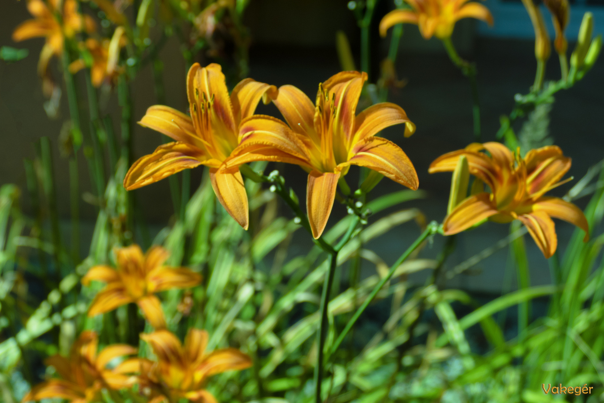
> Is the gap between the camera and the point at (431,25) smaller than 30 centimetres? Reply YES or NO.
NO
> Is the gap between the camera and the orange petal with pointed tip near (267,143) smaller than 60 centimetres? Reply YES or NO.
YES
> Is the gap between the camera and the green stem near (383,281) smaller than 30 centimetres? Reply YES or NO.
NO
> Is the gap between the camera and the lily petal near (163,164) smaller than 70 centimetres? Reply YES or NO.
YES
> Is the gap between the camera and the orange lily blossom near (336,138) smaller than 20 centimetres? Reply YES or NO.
NO
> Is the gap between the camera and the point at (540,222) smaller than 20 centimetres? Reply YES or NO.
NO
